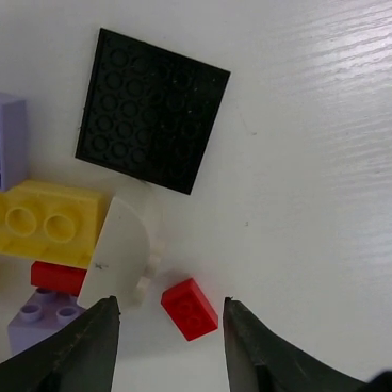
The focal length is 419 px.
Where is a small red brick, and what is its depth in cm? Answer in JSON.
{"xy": [190, 309], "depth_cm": 18.2}
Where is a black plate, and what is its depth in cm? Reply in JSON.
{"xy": [153, 110], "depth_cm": 15.2}
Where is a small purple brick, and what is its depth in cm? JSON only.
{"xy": [47, 318], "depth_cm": 17.4}
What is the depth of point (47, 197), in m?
0.17
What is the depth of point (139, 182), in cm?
16.9
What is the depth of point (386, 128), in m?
0.15
